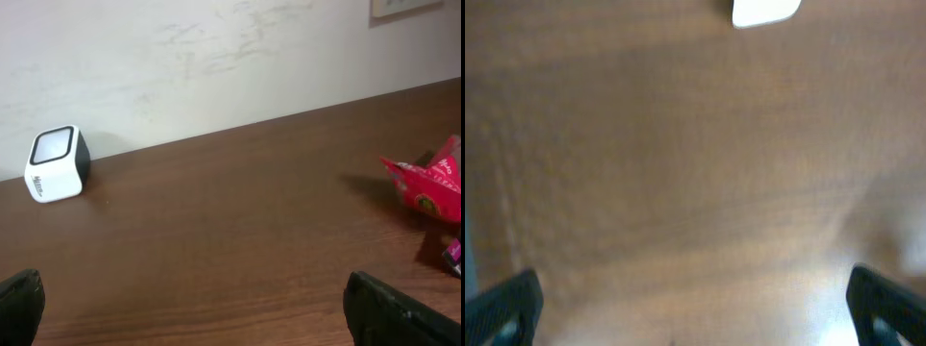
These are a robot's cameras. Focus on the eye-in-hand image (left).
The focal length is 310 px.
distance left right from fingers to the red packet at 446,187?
Right by 0.223 m.
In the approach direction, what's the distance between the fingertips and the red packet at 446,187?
Approx. 0.172 m.
